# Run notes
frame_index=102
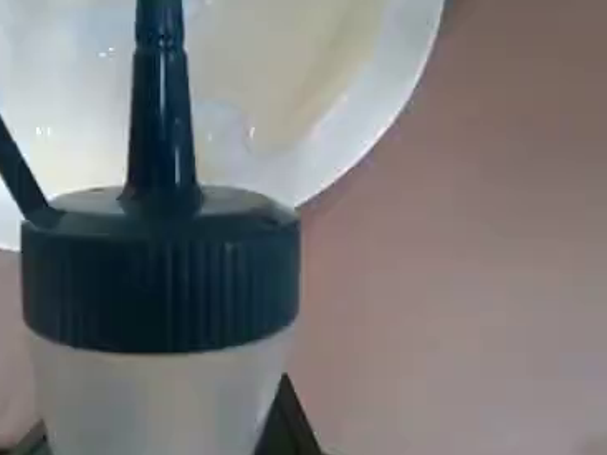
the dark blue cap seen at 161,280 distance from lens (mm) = 89
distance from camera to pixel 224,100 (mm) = 204
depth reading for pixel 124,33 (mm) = 179
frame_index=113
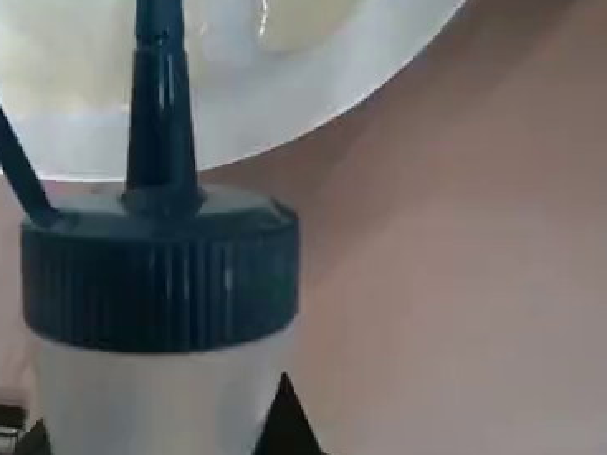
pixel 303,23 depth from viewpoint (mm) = 156
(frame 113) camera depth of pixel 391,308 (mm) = 312
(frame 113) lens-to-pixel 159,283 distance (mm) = 89
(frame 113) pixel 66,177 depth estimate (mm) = 174
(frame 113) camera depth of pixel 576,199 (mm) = 247
